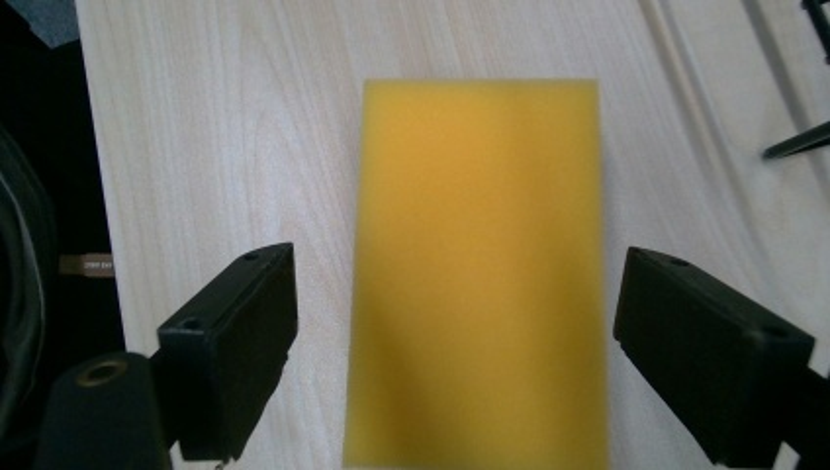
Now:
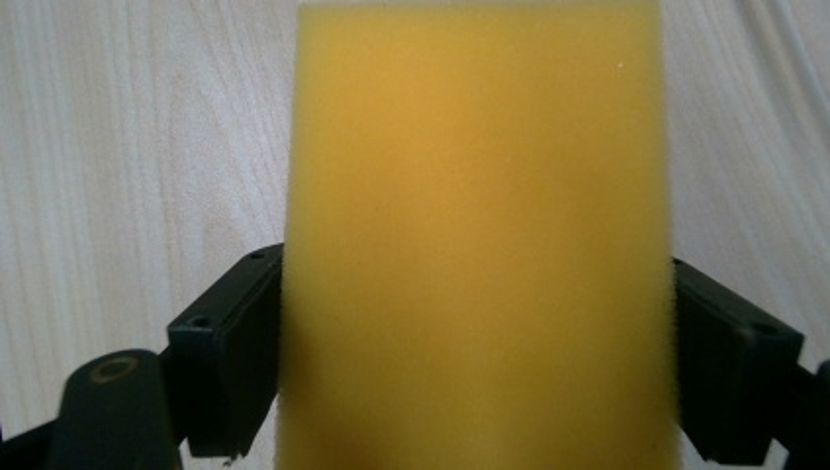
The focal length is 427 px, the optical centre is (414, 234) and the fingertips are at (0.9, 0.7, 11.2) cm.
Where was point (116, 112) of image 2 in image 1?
[215, 144]
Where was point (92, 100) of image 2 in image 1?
[197, 134]
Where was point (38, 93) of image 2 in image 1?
[157, 127]
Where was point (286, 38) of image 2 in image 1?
[341, 90]
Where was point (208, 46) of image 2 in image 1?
[284, 95]
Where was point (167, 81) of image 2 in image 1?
[253, 123]
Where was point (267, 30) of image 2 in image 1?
[326, 83]
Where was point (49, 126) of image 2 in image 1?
[165, 152]
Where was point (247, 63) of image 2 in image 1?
[313, 109]
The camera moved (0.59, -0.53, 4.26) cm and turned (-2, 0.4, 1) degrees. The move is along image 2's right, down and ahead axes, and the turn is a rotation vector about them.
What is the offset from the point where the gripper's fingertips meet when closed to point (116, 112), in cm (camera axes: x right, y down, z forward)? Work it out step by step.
Same point in image 1: (215, 144)
Lens distortion: small
Corrected for the turn = (215, 144) rotated by (2, -0.4, -1) degrees = (208, 132)
Parallax in x = 208 − 116 = 92 px
Pixels from centre = 208 − 414 = -206 px
Depth = (focal length × move right − pixels from centre × move ahead) / parallax = (427 × 0.59 − (-206) × 4.26) / 92 = (251.93 − (-877.56)) / 92 = 1129.49 / 92 = 12.3 cm
Right of the camera = (x − centre x) × depth / focal length = (116 − 414) × 12.3 / 427 = -8.6 cm
Down from the camera = (y − centre y) × depth / focal length = (112 − 234) × 12.3 / 427 = -3.5 cm
Offset = (right, down, depth) − fingertips = (-8.6, -3.5, 12.3) − (0.9, 0.7, 11.2) = (-9.5, -4.2, 1.1) cm
Between the fingers? no
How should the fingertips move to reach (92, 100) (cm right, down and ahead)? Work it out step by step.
Same point in image 1: (197, 134)
Lens distortion: small
Corrected for the turn = (197, 134) rotated by (2, -0.4, -1) degrees = (189, 122)
Parallax in x = 189 − 92 = 97 px
Pixels from centre = 189 − 414 = -225 px
Depth = (focal length × move right − pixels from centre × move ahead) / parallax = (427 × 0.59 − (-225) × 4.26) / 97 = (251.93 − (-958.5)) / 97 = 1210.43 / 97 = 12.5 cm
Right of the camera = (x − centre x) × depth / focal length = (92 − 414) × 12.5 / 427 = -9.4 cm
Down from the camera = (y − centre y) × depth / focal length = (100 − 234) × 12.5 / 427 = -3.9 cm
Offset = (right, down, depth) − fingertips = (-9.4, -3.9, 12.5) − (0.9, 0.7, 11.2) = (-10.3, -4.6, 1.3) cm
Between the fingers? no
